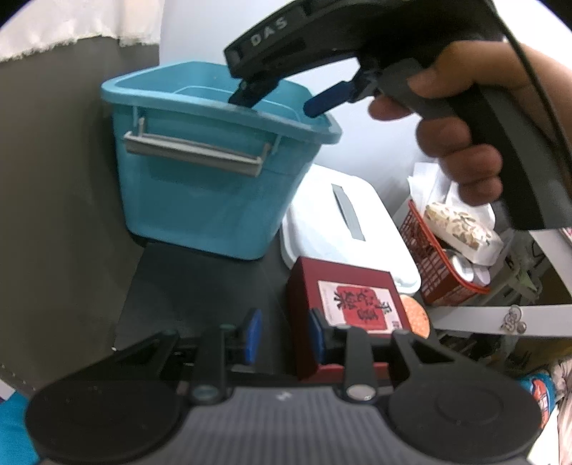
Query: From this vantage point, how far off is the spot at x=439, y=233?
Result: 38.8cm
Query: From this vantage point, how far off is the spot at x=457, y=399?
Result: 4.8cm
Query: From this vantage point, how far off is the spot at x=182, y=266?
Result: 23.8cm
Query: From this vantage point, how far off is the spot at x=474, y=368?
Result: 5.9cm
